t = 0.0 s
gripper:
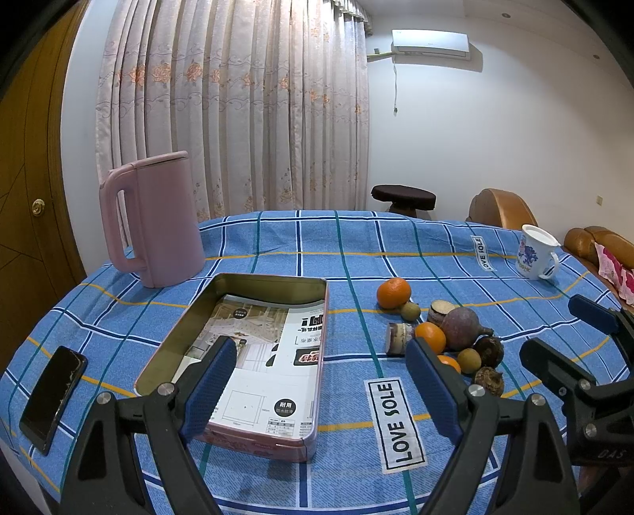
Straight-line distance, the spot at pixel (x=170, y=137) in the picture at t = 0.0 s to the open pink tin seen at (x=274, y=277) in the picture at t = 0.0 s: 89.7 cm.
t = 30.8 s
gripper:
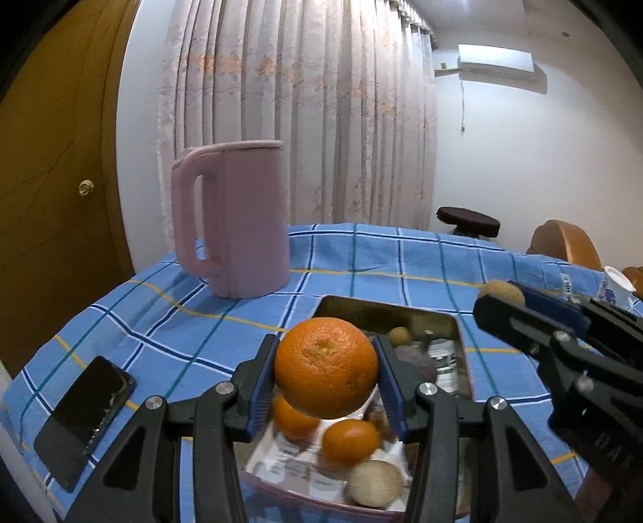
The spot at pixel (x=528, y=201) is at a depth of 176.5 cm.
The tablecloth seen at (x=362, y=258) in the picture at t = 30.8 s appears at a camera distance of 41.3 cm.
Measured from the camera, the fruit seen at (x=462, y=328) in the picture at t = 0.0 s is 22.1 cm away.
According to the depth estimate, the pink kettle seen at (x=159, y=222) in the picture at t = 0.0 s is 31.3 cm from the camera.
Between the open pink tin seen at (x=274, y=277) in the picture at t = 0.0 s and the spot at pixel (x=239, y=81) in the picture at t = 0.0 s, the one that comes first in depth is the open pink tin seen at (x=274, y=277) in the picture at t = 0.0 s.
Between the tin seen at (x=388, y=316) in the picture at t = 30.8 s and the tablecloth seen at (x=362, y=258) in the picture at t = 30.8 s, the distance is 17.4 cm.
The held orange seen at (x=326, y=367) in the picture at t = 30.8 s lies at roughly 9.0 cm from the camera.
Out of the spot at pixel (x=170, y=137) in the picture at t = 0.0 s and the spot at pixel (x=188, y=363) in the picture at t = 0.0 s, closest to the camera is the spot at pixel (x=188, y=363) in the picture at t = 0.0 s.
